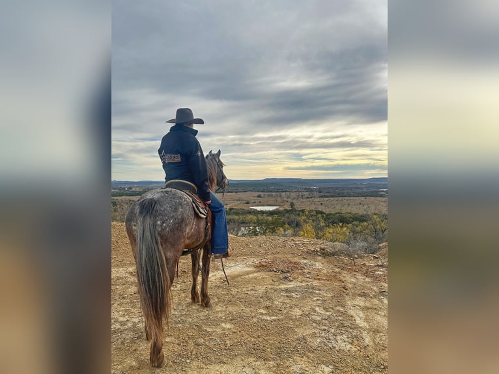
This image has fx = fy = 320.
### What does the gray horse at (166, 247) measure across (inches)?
I'd put it at 24.4 inches.

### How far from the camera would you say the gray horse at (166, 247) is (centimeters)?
The depth is 252.1 centimeters.

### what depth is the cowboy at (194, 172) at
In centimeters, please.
302.1 centimeters or so.

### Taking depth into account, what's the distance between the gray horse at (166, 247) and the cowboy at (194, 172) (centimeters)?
Approximately 79.8 centimeters.

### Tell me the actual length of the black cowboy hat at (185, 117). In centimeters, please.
Around 35.2 centimeters long.

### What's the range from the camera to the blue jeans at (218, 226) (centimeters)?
About 328.5 centimeters from the camera.

